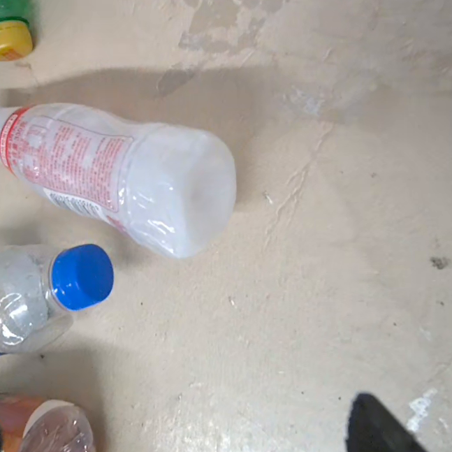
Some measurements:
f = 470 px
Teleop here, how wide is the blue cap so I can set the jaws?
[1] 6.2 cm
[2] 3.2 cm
[2] 3.2 cm

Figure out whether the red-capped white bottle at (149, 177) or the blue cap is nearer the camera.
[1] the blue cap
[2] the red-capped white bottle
[2] the red-capped white bottle

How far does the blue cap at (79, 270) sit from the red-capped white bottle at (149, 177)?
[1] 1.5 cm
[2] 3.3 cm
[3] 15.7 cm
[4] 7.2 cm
[4] 7.2 cm

